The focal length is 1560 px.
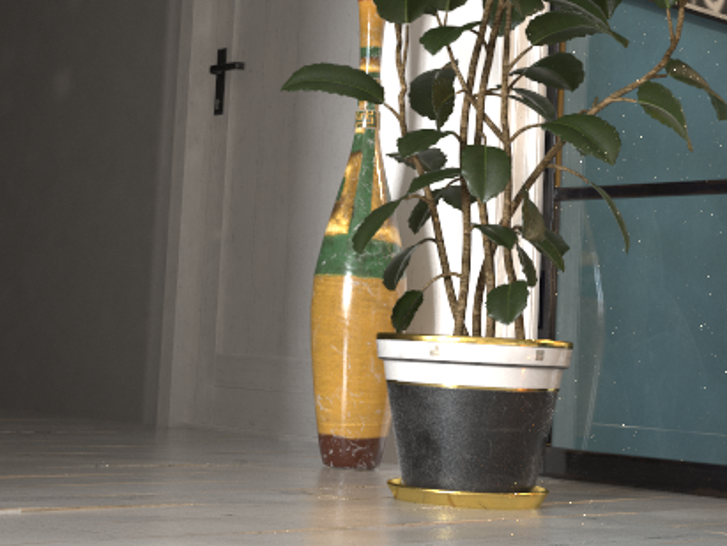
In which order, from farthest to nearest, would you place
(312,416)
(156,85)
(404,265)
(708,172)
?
(156,85), (312,416), (708,172), (404,265)

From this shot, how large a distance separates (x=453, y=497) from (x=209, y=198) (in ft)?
7.49

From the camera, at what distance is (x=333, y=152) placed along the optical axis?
176 inches

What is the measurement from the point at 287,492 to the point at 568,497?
0.57 metres

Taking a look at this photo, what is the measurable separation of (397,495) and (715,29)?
1.23m

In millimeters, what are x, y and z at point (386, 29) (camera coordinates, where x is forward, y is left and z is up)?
(3793, -56, 595)

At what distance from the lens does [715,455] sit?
324 cm

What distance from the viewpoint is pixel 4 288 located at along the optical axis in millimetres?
5451

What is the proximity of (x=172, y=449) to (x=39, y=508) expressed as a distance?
4.70 feet

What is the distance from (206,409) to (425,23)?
160 centimetres

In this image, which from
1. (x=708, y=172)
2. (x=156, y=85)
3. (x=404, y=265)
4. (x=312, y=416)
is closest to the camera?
(x=404, y=265)

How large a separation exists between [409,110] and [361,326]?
0.61m

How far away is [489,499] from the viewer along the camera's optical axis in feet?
8.94

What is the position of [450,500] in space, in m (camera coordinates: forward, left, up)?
(2.73, -0.15, -0.39)

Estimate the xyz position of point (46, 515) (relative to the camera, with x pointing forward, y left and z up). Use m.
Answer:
(2.30, 0.46, -0.35)

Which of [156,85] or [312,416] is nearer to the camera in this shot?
[312,416]

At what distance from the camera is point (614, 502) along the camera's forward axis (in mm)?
3006

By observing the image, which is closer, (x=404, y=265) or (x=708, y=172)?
(x=404, y=265)

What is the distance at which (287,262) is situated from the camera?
4.57 metres

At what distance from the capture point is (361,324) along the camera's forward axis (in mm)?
3396

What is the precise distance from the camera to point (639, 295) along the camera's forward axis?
11.1ft

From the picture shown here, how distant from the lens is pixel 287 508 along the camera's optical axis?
2569 mm
